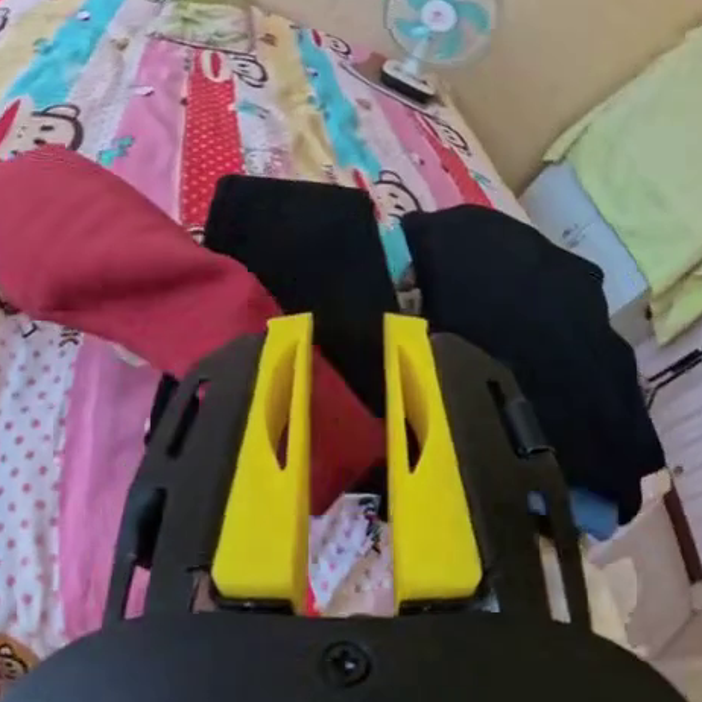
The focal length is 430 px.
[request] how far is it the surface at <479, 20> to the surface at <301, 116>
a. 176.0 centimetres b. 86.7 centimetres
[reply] b
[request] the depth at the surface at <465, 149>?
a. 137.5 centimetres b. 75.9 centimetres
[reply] a
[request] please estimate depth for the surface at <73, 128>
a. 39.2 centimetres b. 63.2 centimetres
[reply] b
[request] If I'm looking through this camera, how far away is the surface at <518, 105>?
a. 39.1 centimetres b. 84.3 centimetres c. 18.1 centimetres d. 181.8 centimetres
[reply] d
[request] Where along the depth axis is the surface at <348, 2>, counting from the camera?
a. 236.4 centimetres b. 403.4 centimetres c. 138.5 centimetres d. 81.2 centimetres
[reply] c
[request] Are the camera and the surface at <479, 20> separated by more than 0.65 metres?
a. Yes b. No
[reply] a
